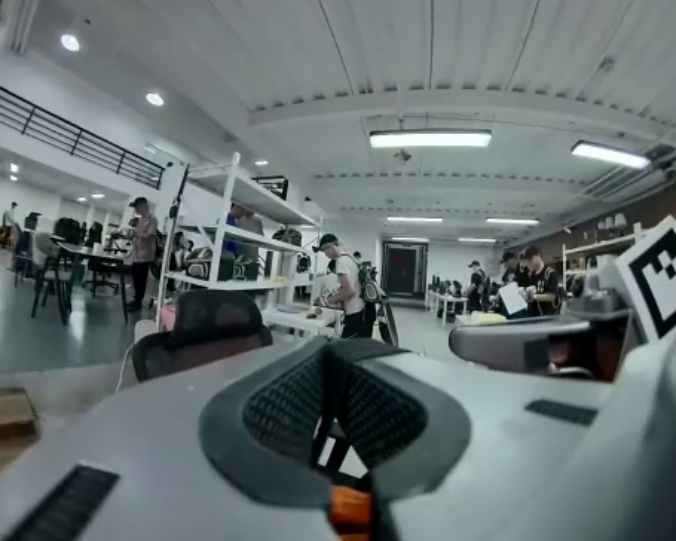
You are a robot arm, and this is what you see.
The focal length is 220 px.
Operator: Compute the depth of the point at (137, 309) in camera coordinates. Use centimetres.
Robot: approximately 251.4 cm
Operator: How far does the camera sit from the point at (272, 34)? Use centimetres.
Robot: approximately 106.0 cm
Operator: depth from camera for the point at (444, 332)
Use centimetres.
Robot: approximately 484.5 cm
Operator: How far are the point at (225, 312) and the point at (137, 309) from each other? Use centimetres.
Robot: approximately 304.1 cm
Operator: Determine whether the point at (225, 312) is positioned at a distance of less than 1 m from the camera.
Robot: yes
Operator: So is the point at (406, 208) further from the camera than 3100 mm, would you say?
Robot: yes
